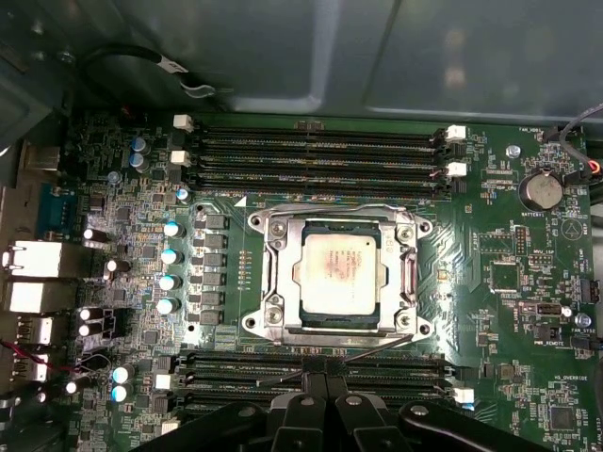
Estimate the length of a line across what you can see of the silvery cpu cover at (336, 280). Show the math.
Physical span ≈ 8.3 cm
Opposite edges: (262, 280), (416, 280)
Span in pixels = 416 − 262 = 154 px
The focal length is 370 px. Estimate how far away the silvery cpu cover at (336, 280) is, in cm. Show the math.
Distance from the camera = focal length × physical span / span in pixels = 370 × 8.3 / 154 = 19.9 cm
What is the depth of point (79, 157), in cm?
21.1
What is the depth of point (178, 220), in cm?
20.9
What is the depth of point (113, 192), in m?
0.210
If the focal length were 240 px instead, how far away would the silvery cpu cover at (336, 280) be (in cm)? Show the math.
Distance from the camera = focal length × physical span / span in pixels = 240 × 8.3 / 154 = 12.9 cm
